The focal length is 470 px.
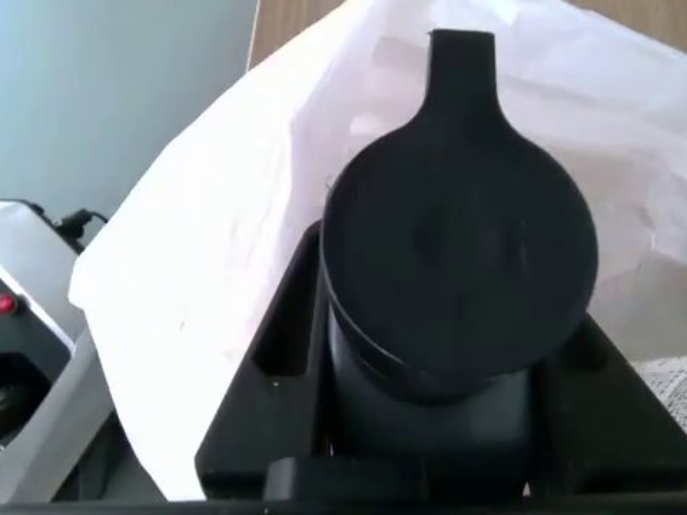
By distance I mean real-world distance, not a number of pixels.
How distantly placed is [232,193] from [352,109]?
4.6 cm

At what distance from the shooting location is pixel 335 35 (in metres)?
0.129

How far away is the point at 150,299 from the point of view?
0.433 ft

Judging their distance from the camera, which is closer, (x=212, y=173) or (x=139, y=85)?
(x=212, y=173)

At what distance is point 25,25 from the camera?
1.039 metres

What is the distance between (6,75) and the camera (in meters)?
1.005

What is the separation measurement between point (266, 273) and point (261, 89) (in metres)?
0.054

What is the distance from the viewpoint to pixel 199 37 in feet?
3.376

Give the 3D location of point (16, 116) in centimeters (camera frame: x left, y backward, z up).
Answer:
(67.3, -97.9, 29.1)

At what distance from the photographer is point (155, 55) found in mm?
1016

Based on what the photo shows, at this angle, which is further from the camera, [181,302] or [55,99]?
[55,99]

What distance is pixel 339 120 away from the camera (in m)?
0.137

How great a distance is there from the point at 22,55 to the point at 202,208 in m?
1.180

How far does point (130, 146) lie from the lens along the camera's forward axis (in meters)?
0.958

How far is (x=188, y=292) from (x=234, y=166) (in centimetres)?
3.6

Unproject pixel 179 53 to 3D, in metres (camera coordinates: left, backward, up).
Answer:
(0.355, -1.018, 0.444)

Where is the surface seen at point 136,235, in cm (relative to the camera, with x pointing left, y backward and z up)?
(5.9, -13.5, 0.6)

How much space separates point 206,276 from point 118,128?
0.983 meters

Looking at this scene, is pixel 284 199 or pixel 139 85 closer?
pixel 284 199

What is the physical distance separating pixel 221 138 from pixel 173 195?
0.070 ft

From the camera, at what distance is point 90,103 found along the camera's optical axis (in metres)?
0.984
